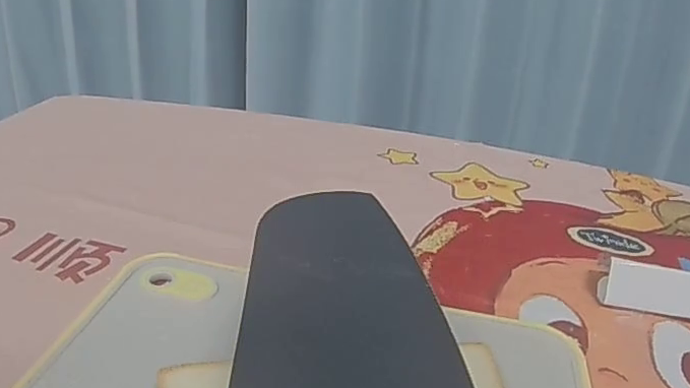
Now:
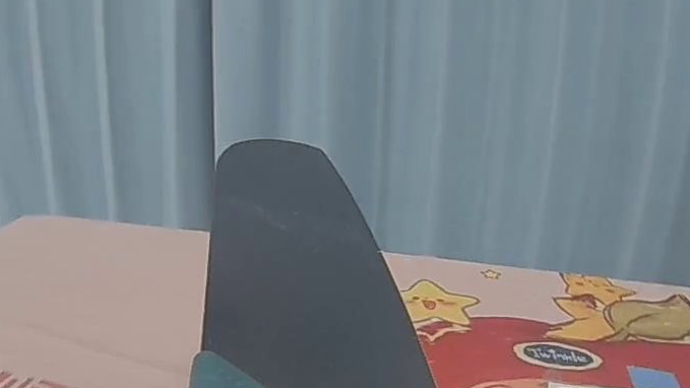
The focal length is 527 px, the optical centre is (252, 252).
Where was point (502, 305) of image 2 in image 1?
[552, 192]
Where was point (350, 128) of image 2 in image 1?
[386, 22]
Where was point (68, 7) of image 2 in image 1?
out of view
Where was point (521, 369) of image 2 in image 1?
[577, 249]
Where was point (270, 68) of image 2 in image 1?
out of view
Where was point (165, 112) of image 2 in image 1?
[195, 0]
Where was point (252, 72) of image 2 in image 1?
out of view
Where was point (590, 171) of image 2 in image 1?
[630, 82]
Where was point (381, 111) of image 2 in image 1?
[420, 6]
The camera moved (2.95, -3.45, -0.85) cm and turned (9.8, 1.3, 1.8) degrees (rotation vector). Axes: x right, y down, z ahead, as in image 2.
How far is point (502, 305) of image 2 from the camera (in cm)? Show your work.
In image 1: (552, 192)
Lens distortion: too large to triangulate
Depth by eye ≈ 43.4 cm
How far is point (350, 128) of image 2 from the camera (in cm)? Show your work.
In image 1: (386, 22)
Lens distortion: too large to triangulate
Depth by eye ≈ 100.1 cm
